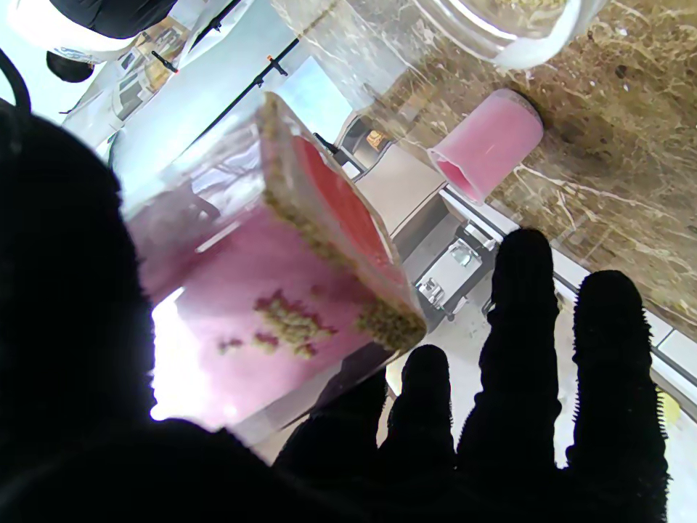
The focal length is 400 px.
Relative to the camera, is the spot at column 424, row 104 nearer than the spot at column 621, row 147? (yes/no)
No
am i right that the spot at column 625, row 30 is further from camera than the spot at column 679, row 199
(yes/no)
No
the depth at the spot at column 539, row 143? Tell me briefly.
The spot at column 539, row 143 sits about 33.0cm away.
